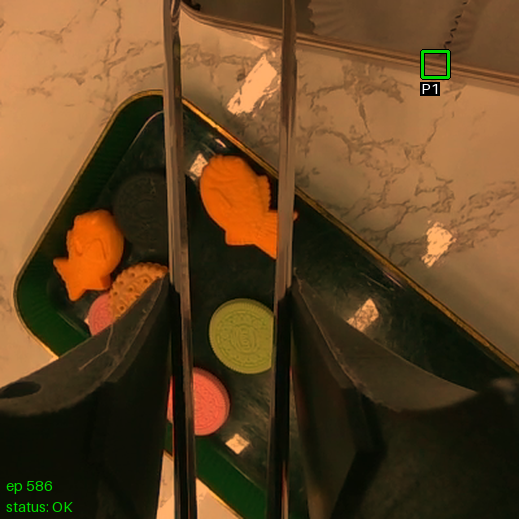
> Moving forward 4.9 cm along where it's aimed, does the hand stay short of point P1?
yes
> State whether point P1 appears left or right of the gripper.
right
